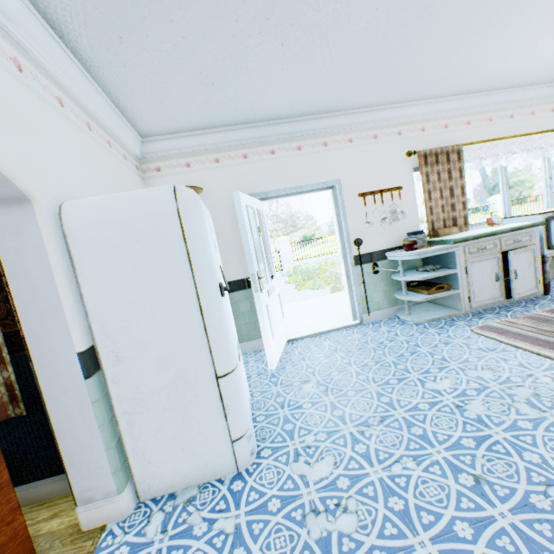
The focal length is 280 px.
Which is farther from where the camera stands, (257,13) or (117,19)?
(257,13)

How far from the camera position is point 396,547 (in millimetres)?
1330

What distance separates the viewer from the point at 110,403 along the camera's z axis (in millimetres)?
1832

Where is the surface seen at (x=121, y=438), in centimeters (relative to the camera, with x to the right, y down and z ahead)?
(-102, 106, 182)

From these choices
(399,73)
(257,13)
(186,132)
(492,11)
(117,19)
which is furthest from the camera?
(186,132)

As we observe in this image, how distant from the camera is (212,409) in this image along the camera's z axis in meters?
1.90

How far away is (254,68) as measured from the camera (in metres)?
2.65

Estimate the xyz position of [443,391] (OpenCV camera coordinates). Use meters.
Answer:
(1.45, 1.00, 2.41)

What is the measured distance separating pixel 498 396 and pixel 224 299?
230 cm

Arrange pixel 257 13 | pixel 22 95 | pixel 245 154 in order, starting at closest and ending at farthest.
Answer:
1. pixel 22 95
2. pixel 257 13
3. pixel 245 154

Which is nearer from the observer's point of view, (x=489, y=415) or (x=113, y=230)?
(x=113, y=230)

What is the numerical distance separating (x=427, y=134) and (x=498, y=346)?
329 centimetres

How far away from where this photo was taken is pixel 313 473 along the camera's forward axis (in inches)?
72.4

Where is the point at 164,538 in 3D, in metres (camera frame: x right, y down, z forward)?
(-0.65, 1.50, 1.59)

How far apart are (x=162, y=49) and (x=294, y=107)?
1844mm

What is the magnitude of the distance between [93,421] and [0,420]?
2.46 feet

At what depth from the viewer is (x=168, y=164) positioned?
150 inches

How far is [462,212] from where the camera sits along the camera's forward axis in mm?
4449

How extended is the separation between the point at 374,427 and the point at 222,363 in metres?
1.29

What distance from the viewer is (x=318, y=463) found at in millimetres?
1907

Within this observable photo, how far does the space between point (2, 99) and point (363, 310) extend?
4383 millimetres

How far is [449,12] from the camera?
2.41m

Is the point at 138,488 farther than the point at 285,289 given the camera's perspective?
No
